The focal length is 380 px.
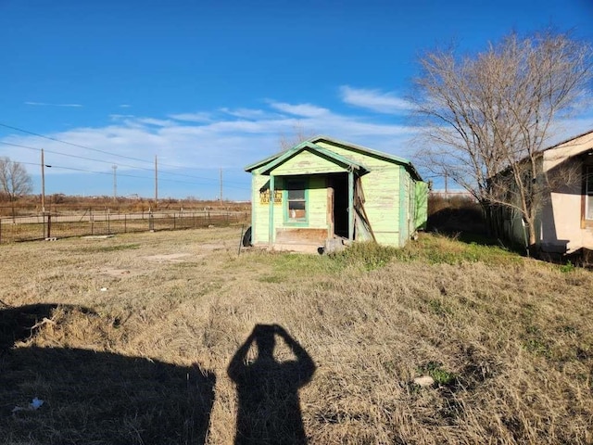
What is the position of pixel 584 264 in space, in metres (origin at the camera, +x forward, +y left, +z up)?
(8.68, -6.52, -0.96)

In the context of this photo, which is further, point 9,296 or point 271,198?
point 271,198

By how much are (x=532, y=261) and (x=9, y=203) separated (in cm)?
5889

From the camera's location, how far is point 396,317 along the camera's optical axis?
5074 millimetres

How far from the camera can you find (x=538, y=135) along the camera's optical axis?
11.2m

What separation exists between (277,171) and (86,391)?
33.4 ft

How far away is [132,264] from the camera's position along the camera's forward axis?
11.0m

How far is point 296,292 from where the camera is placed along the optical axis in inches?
265

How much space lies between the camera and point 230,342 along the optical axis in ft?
15.0

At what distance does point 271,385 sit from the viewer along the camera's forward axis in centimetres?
352

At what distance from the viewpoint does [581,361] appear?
12.0ft

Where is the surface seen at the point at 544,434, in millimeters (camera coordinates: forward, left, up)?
(2584, -1673, -1429)

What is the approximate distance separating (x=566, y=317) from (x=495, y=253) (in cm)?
694

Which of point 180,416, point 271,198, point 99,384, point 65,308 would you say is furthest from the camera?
point 271,198

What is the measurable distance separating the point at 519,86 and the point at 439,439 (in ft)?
38.8

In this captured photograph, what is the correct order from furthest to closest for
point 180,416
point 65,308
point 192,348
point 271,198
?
point 271,198 > point 65,308 > point 192,348 > point 180,416

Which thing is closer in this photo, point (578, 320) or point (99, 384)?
point (99, 384)

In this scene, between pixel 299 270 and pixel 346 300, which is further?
pixel 299 270

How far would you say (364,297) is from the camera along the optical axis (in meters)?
6.11

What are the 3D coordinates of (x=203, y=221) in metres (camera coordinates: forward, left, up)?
(37.34, 9.08, 0.14)

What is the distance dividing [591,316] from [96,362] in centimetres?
613

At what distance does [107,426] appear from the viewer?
9.83 feet

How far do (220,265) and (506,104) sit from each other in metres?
9.80
